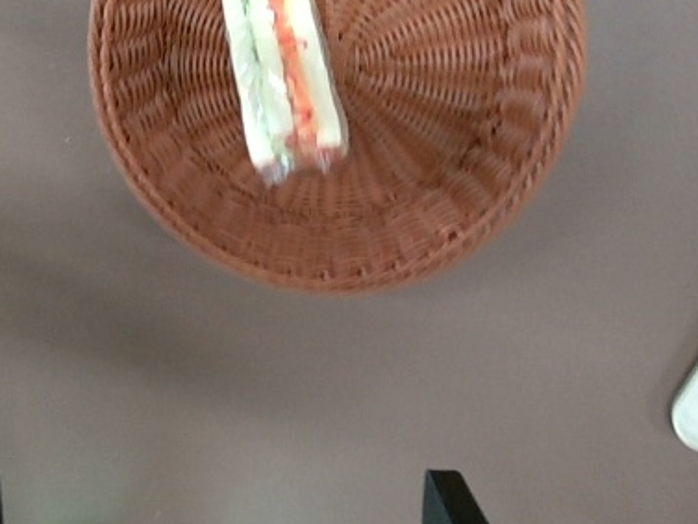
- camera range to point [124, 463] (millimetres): 626
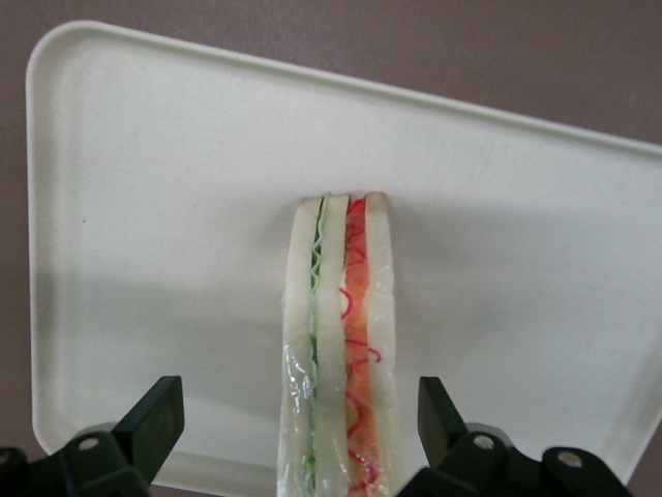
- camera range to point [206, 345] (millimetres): 243
